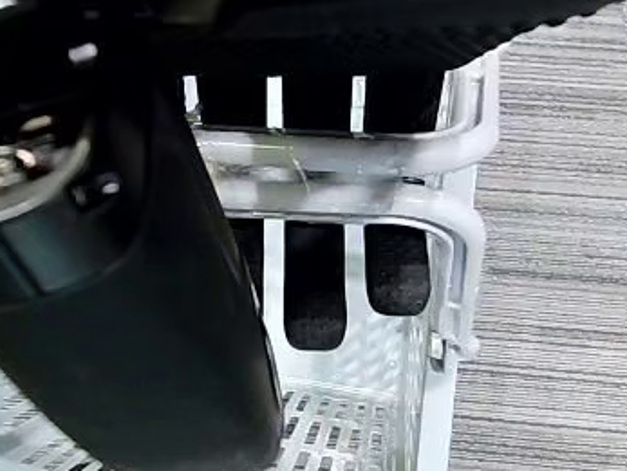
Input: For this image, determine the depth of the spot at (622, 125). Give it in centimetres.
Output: The camera is 71.3 cm from the spot at (622, 125).
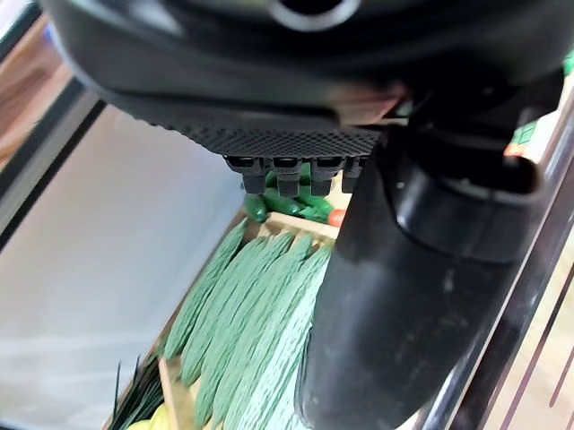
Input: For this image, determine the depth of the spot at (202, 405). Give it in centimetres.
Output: The camera is 43.1 cm from the spot at (202, 405).
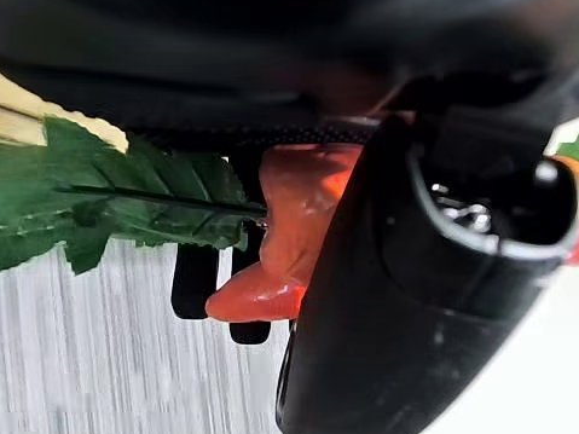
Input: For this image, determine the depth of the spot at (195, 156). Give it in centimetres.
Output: The camera is 11.0 cm from the spot at (195, 156).
